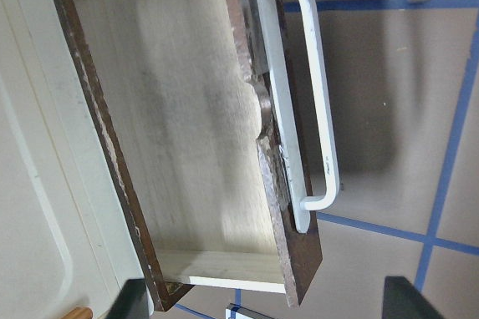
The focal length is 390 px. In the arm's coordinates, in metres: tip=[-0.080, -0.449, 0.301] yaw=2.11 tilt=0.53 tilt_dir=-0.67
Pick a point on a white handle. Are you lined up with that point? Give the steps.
White handle: at (303, 204)
Going straight down, the gripper lands at: (394, 127)
Error right in the picture ≈ -0.036 m
Error up in the picture ≈ -0.030 m
Picture right, in the arm's axes = (cos(yaw), sin(yaw)) = (cos(2.11), sin(2.11)) = (-0.513, 0.858)
Picture up, in the arm's axes = (-sin(yaw), cos(yaw)) = (-0.858, -0.513)
Move = error right * picture right + error up * picture up = -0.036 * (-0.513, 0.858) + (-0.030) * (-0.858, -0.513) = (0.044, -0.015) m
Goal = tip + move = (-0.080, -0.449) + (0.044, -0.015) = (-0.036, -0.464) m
Distance to move = sqrt(0.044^2 + (-0.015)^2) = 0.046 m
Lined up (within 0.02 m)? 0.046 >= 0.02, so no
